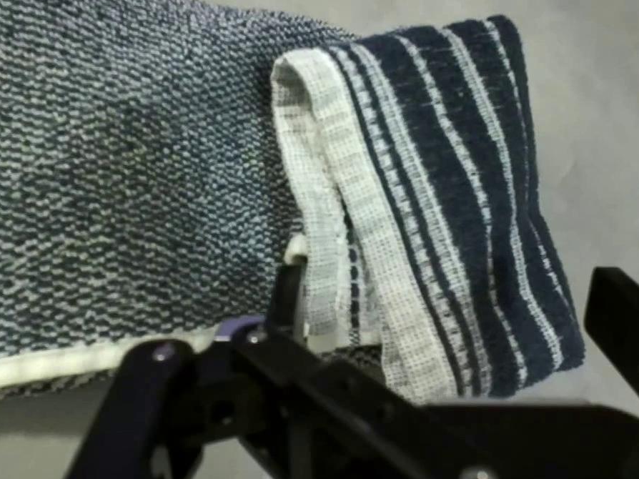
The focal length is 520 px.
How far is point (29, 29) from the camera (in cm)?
16.5
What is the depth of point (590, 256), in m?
0.28
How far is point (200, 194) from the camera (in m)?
0.17
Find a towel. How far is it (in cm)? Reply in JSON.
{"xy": [438, 282], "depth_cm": 17.4}
